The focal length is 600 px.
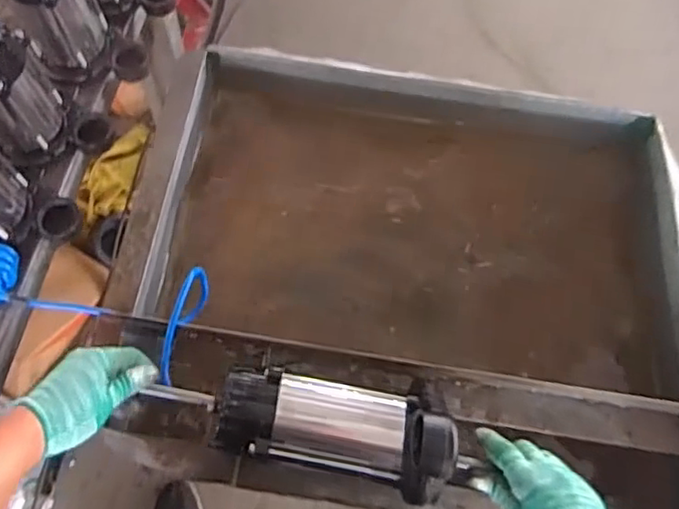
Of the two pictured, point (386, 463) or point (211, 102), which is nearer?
point (386, 463)

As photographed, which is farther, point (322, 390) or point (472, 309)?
point (472, 309)

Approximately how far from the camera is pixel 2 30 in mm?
605

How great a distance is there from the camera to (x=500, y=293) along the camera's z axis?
98.8 centimetres

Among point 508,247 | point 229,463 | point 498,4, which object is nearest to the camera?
point 229,463

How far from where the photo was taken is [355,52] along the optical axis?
1879 mm

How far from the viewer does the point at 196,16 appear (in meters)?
1.679

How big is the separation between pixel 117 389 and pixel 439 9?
171.3 cm

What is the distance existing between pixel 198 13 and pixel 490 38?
941 mm

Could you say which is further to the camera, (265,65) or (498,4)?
(498,4)

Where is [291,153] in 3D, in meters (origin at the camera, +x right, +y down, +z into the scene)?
(-0.077, -0.162, 0.936)

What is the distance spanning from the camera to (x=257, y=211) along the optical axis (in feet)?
3.058

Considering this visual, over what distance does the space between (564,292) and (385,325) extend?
0.303m

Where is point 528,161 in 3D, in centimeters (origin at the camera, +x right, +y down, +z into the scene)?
(30.9, -15.8, 100.9)

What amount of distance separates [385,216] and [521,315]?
26.0 cm

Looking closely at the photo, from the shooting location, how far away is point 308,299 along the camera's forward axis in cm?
88.4

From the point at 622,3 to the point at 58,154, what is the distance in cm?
187.7

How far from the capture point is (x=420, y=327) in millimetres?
918

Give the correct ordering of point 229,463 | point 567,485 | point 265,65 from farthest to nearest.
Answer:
point 265,65 → point 229,463 → point 567,485

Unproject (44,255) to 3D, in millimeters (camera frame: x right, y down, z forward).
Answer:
(-389, 0, 773)

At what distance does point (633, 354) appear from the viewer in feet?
3.074

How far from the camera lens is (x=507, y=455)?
645 mm

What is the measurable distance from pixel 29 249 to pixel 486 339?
2.138ft
